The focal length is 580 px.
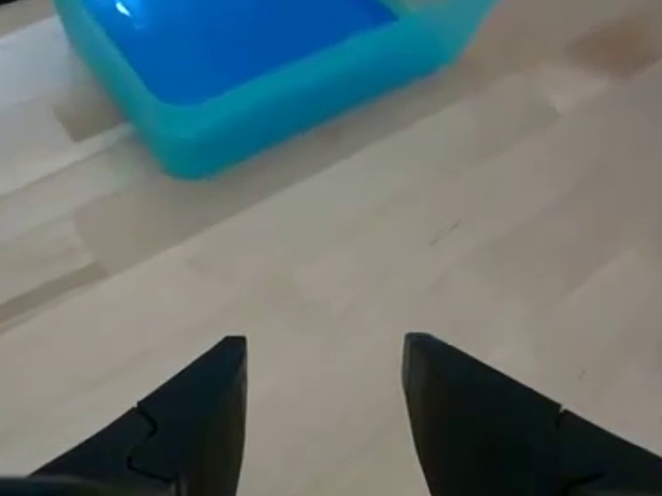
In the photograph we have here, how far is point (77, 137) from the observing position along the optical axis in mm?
345

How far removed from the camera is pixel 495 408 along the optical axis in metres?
0.08

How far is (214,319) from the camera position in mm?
298

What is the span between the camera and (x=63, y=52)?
38.2cm

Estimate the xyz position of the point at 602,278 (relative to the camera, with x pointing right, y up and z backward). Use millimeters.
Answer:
(157, -18, -360)

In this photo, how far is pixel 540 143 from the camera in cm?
41.3

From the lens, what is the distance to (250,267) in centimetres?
31.9

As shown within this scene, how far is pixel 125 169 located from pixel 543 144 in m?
0.28

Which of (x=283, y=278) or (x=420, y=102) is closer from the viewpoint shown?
(x=283, y=278)

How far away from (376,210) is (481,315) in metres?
0.09

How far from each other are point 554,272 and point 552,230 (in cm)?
3.1

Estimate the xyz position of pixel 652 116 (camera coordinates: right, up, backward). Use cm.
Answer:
(22.8, 9.5, -44.8)

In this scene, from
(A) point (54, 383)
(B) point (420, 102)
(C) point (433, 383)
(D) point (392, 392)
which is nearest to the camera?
(C) point (433, 383)

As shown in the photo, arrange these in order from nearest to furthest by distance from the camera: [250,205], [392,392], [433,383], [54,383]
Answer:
[433,383] < [54,383] < [392,392] < [250,205]

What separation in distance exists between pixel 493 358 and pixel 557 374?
34mm

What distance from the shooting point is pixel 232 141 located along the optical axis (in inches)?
13.07

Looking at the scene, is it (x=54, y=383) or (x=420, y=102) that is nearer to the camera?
(x=54, y=383)

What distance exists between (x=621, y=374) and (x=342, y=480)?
0.17m

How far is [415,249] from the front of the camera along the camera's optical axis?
34.7 cm

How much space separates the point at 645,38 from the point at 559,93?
116 millimetres

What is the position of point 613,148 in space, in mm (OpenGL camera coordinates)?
(190, 68, -422)

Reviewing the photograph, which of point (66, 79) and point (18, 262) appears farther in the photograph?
point (66, 79)

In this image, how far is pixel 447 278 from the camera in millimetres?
340
